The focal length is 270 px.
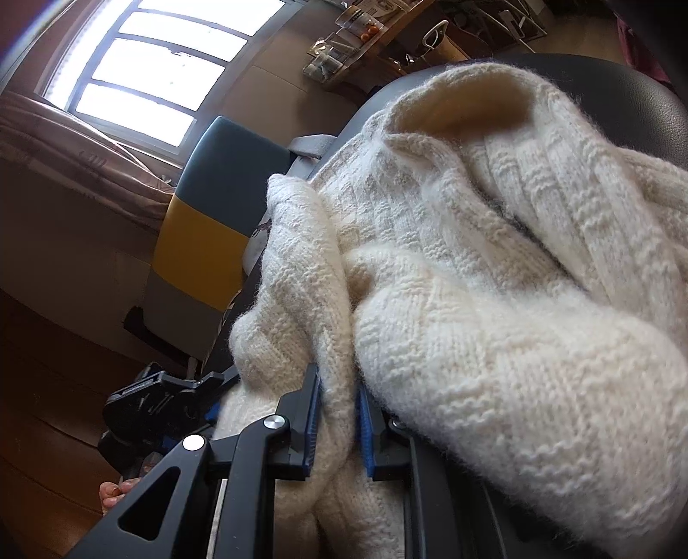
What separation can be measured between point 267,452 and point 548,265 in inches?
4.88

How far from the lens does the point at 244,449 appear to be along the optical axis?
6.2 cm

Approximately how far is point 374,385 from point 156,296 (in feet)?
4.445

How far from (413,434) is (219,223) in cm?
107.6

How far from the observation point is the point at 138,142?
0.877 meters

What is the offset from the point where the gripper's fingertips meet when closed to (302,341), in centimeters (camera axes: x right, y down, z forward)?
(-1.8, -1.6, -0.7)

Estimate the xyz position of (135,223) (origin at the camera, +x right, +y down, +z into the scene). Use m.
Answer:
(-1.006, -0.366, 0.989)

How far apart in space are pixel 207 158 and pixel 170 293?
25.22 inches

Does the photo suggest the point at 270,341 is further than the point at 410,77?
No

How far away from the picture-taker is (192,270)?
3.397 feet

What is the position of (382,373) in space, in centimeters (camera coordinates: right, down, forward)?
(1.4, 2.5, 8.4)

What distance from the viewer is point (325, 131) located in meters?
1.082

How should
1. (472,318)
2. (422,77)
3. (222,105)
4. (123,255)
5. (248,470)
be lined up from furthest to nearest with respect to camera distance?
(123,255) → (222,105) → (422,77) → (472,318) → (248,470)

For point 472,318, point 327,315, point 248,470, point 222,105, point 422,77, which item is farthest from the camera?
point 222,105

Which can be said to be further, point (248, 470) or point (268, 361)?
point (268, 361)

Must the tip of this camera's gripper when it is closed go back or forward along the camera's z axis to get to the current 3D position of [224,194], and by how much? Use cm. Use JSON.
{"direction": "forward", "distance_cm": 78.4}

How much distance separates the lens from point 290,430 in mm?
75

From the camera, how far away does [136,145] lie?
868 millimetres

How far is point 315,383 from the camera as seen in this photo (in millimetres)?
100

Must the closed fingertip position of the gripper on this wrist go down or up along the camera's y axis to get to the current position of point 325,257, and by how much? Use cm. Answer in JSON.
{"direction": "up", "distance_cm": 5.7}

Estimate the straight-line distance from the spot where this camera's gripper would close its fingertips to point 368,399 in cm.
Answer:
4.2

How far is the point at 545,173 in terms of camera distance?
2.86 inches

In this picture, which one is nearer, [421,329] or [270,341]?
[421,329]

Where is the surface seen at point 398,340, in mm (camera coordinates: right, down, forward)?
(19, 14, 84)

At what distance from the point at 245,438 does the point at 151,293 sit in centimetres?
135.8

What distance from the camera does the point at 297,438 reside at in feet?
0.234

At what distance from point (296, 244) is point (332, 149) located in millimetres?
353
